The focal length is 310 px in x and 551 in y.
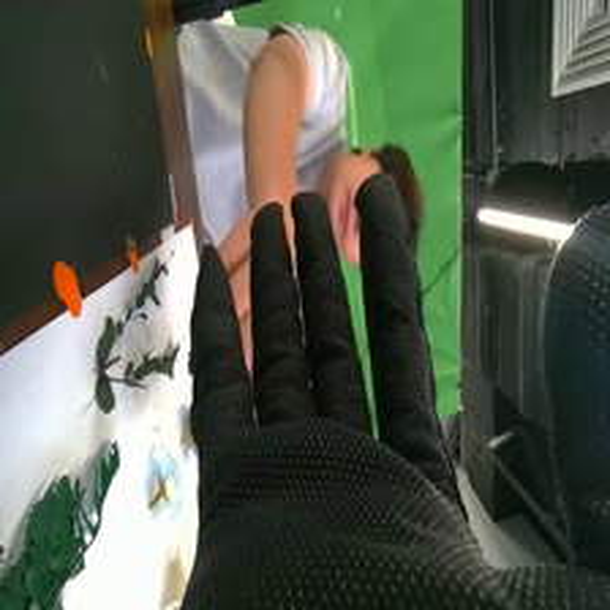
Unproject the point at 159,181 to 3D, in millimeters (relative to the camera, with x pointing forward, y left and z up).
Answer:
(334, 162, 75)

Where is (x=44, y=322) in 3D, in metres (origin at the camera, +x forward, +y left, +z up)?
(0.161, 0.139, -0.006)

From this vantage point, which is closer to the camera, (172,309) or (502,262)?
(172,309)

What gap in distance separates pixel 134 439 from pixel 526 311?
222.2 cm

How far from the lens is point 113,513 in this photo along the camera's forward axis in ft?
0.649

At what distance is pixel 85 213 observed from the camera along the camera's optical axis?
0.661 ft

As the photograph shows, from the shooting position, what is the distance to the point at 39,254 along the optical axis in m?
0.161

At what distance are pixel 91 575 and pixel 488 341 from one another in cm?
248.9

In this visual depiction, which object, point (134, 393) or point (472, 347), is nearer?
point (134, 393)

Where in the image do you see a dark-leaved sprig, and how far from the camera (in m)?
(145, 368), 0.261 m

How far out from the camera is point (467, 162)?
2.329 metres

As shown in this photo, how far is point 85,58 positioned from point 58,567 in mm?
187

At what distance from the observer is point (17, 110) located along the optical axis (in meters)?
0.156

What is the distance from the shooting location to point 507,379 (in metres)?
2.085

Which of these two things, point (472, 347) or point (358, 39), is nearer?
point (358, 39)

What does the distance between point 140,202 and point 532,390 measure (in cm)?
227.7

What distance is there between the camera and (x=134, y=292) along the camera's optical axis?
25.7cm

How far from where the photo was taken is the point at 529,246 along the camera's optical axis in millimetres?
1898
